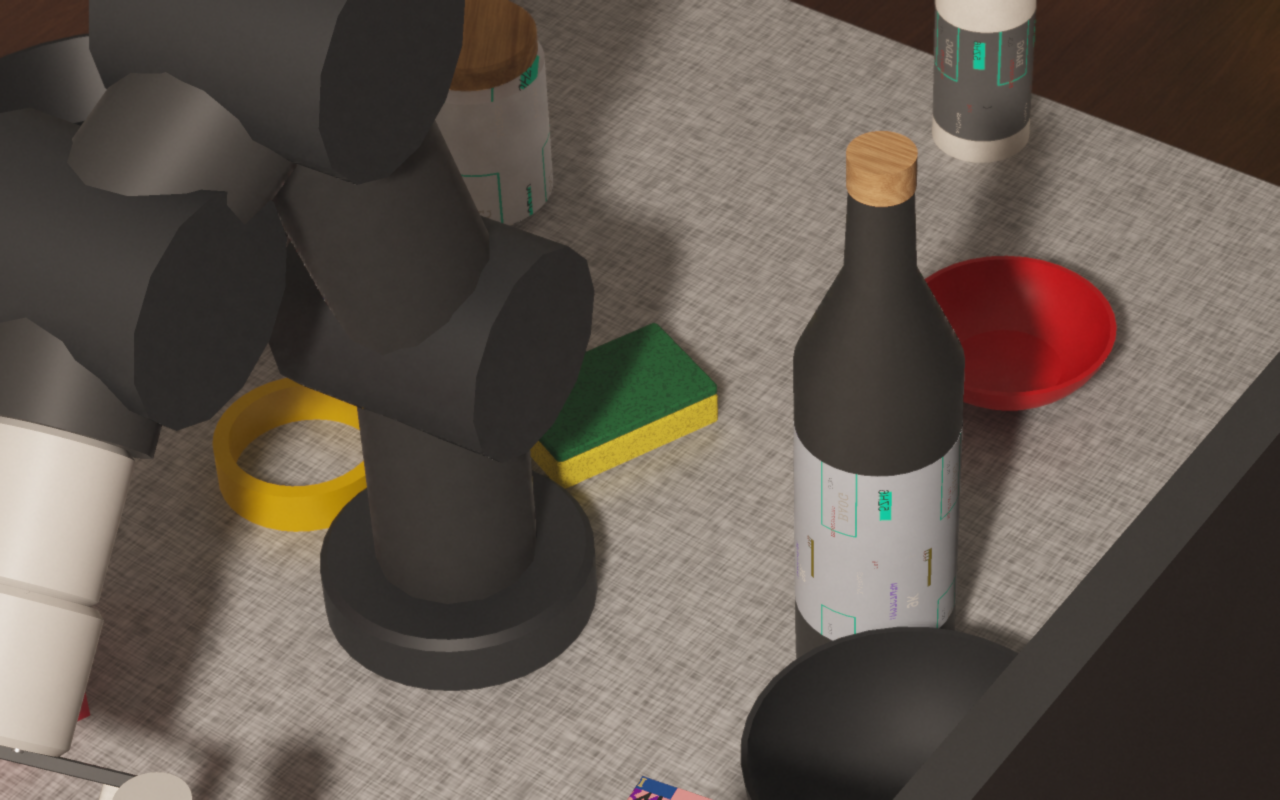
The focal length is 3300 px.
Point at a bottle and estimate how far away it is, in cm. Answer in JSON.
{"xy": [877, 423], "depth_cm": 143.7}
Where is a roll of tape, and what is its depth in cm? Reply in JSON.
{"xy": [275, 498], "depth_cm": 164.8}
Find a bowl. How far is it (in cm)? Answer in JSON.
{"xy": [1024, 329], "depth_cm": 174.9}
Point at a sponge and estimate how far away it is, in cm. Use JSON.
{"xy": [626, 406], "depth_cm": 168.5}
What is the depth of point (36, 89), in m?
1.91
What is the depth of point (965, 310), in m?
1.75
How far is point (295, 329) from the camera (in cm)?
148.1
